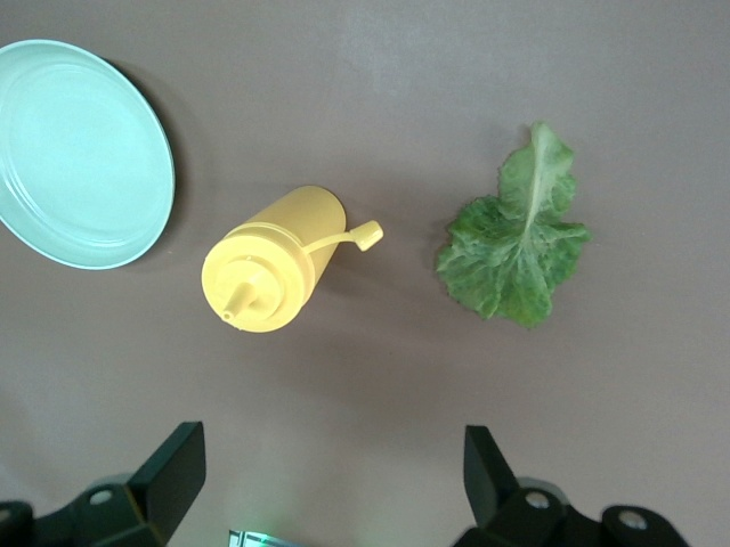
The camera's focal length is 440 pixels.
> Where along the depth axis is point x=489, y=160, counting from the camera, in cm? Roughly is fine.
About 37 cm from the camera.
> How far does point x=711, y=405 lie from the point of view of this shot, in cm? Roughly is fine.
42 cm or so.
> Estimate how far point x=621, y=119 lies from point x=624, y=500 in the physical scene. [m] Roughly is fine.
About 0.40 m, straight-line.
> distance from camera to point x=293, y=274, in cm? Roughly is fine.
Its depth is about 25 cm.
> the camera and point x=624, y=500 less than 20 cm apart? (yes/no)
No
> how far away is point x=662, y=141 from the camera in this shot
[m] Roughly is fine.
Maybe 0.35 m.
